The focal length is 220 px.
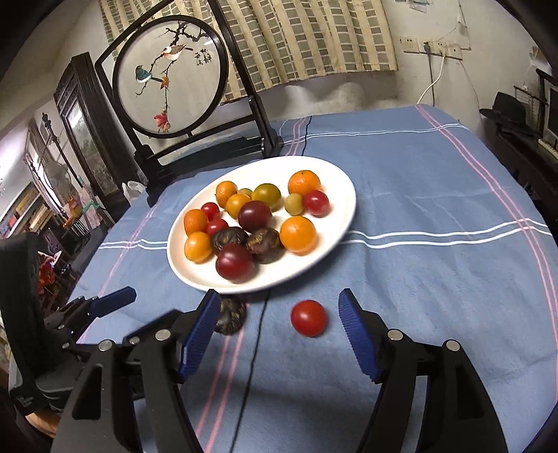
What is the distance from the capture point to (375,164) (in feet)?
1.017

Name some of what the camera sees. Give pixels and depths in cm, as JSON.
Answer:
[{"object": "dark purple fruit", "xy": [231, 315], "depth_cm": 18.8}, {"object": "white plate", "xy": [334, 181], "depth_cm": 27.7}, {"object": "red cherry tomato", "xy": [308, 317], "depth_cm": 16.0}, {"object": "round embroidered screen", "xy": [171, 73], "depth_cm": 30.6}, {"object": "blue striped tablecloth", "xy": [436, 278], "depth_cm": 16.0}]

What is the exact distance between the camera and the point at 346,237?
229 millimetres

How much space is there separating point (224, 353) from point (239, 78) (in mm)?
990

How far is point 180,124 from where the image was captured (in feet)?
1.300

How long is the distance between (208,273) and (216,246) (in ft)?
0.114

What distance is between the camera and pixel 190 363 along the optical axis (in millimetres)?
67

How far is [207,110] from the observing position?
0.371 metres

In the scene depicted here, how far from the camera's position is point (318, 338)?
0.544 ft

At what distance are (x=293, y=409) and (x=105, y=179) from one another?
76.56 inches

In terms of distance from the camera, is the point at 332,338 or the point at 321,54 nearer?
the point at 332,338

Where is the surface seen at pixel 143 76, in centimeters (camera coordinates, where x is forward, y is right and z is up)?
(30.0, -30.3, 35.5)

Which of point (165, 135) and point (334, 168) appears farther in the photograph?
point (165, 135)

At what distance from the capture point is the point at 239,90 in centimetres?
78.8

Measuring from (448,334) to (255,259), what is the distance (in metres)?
0.209

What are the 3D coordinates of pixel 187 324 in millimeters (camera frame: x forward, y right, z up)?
(82, -40, -38)

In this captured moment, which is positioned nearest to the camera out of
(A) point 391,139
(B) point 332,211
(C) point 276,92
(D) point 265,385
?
(D) point 265,385

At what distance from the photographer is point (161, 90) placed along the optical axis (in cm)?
33.4
